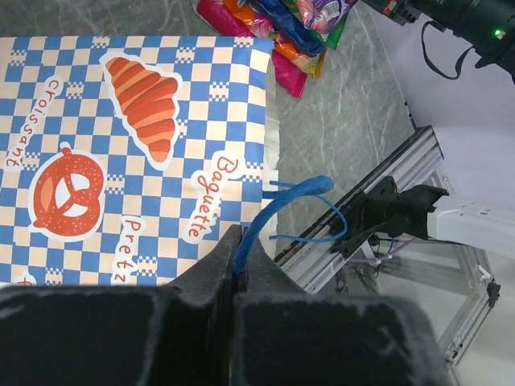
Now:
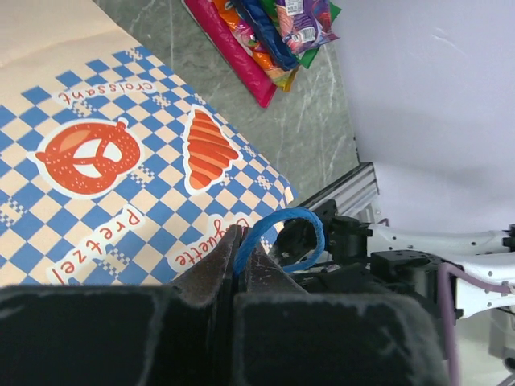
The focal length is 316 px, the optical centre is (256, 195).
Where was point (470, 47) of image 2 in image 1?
out of view
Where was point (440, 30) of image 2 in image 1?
out of view
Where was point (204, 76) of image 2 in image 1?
hidden
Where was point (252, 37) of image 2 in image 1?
[271, 29]
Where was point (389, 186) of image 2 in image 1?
[453, 149]
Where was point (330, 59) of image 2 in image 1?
[364, 24]
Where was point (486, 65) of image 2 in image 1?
out of view
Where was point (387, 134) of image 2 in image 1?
[444, 92]
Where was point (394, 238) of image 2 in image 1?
[463, 215]
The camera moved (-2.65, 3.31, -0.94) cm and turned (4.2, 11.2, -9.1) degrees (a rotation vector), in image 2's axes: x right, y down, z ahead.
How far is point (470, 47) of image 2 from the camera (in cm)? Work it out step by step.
In image 1: out of view, so can't triangulate
Depth by eye ≈ 57.3 cm
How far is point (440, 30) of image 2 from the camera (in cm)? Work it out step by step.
In image 1: out of view, so can't triangulate
Depth by eye ≈ 59.4 cm
